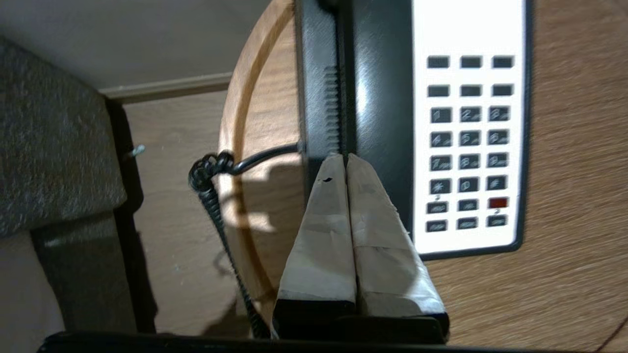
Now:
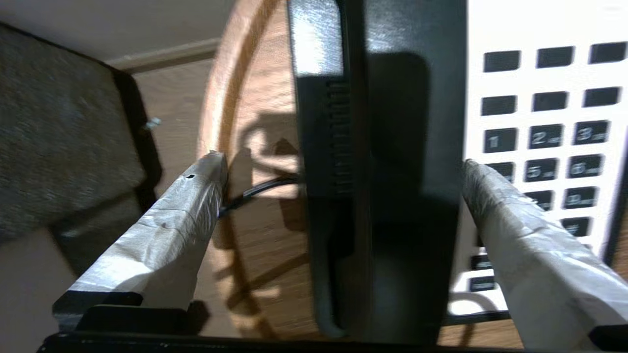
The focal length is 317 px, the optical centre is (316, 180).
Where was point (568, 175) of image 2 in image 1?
[488, 143]
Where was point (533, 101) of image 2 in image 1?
[460, 90]
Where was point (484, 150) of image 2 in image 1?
[431, 121]
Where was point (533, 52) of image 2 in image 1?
[457, 57]
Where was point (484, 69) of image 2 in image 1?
[428, 66]
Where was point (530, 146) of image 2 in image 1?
[461, 120]
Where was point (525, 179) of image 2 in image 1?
[460, 144]
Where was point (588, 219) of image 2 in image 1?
[504, 176]
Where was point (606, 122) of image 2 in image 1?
[508, 107]
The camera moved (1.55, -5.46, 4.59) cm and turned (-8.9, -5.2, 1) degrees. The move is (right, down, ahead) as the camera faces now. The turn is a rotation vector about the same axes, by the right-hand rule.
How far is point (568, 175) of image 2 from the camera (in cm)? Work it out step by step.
Match in image 1: (488, 143)
Lens distortion: small
Corrected for the turn = (488, 143) rotated by (8.9, 5.2, -1) degrees = (533, 84)
Parallax in y = 84 - 175 = -91 px
Pixels from centre = 84 - 180 = -96 px
Depth = (focal length * move down - pixels from centre * move ahead) / parallax = (317 * (-5.46) - (-96) * 4.59) / (-91) = (-1730.82 - (-440.64)) / (-91) = -1290.18 / (-91) = 14.2 cm
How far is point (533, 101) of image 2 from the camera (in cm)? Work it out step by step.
Match in image 1: (460, 90)
Lens distortion: small
Corrected for the turn = (460, 90) rotated by (8.9, 5.2, -1) degrees = (504, 25)
Parallax in y = 25 - 101 = -76 px
Pixels from centre = 25 - 180 = -155 px
Depth = (focal length * move down - pixels from centre * move ahead) / parallax = (317 * (-5.46) - (-155) * 4.59) / (-76) = (-1730.82 - (-711.45)) / (-76) = -1019.37 / (-76) = 13.4 cm
